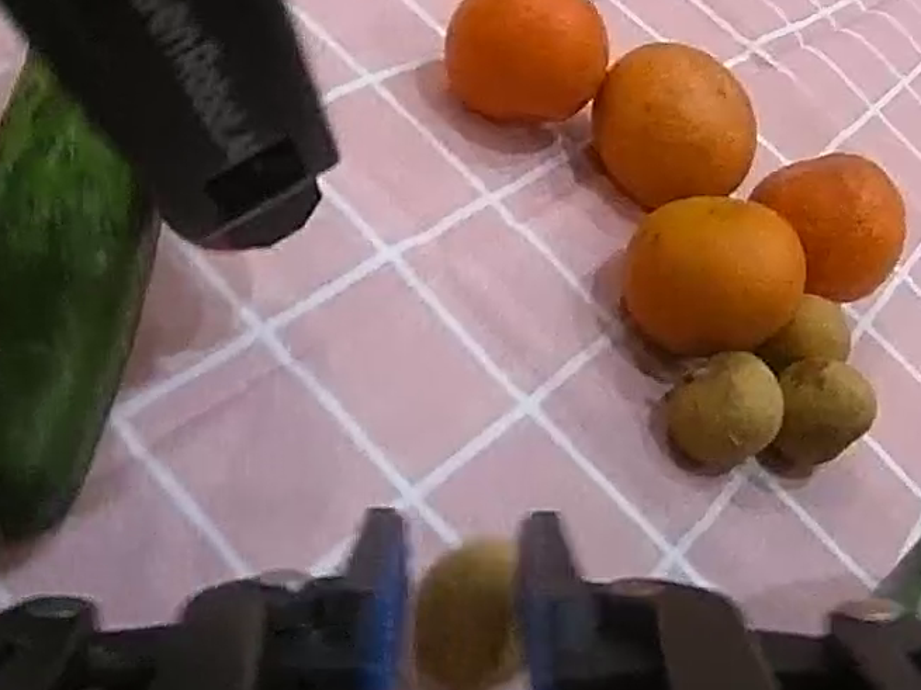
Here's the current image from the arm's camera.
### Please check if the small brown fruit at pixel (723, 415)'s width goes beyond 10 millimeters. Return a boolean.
True

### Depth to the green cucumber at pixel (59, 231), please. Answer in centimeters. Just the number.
16.5

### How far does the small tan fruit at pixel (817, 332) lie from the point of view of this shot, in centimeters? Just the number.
25.4

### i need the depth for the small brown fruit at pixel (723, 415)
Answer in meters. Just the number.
0.228

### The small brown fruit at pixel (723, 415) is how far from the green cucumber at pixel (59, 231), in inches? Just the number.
5.7

